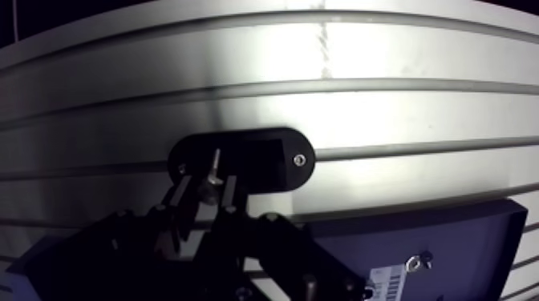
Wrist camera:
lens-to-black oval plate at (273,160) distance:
209 millimetres.
